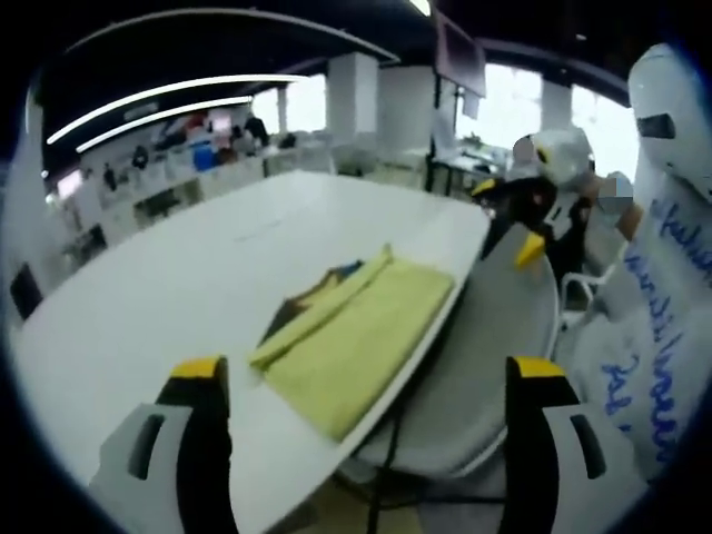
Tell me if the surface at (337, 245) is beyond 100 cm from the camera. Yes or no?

no

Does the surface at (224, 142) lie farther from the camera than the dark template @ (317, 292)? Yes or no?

yes

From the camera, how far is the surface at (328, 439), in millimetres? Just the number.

211

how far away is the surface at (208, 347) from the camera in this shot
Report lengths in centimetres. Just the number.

30

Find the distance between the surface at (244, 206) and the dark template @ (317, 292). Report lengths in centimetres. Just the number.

64

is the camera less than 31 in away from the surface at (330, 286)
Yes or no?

yes

